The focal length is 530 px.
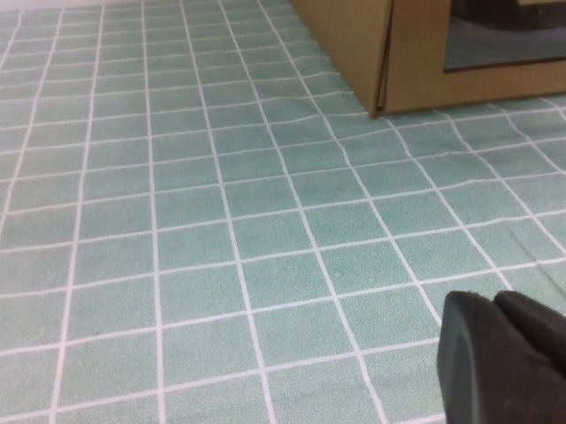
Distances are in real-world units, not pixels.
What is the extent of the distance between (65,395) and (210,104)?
11.27 inches

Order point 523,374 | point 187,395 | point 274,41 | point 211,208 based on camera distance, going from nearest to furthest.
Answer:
point 523,374 → point 187,395 → point 211,208 → point 274,41

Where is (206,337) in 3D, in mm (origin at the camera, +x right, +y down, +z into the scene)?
(-36, 61, 274)

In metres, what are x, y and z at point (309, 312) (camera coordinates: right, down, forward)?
(0.017, 0.050, 0.287)

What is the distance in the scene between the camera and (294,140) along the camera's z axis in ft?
1.382

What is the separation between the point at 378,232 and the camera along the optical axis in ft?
1.102

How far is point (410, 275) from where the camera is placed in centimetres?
30.7

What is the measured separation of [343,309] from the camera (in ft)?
0.944

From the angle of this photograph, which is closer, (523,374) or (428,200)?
(523,374)

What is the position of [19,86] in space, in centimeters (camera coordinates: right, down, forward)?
(-23.7, -12.2, 49.6)

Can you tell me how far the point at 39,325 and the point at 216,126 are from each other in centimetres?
21.7

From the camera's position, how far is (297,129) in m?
0.434

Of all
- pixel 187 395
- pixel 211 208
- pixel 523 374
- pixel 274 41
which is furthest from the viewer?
pixel 274 41

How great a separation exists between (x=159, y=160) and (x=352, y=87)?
19.0cm

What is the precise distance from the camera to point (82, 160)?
40.1 centimetres

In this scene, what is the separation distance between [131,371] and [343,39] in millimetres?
354

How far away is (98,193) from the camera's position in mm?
369

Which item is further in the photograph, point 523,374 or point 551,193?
point 551,193

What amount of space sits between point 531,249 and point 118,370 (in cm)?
24.4

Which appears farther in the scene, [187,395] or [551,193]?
[551,193]

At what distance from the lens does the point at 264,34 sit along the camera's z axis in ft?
1.948

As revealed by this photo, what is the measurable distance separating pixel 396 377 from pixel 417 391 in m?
0.011

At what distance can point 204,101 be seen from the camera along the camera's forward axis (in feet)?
1.549
